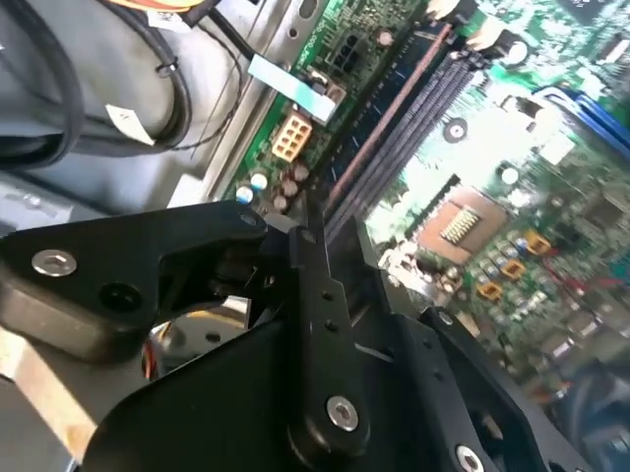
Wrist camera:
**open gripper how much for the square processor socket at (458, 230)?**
0.040 m

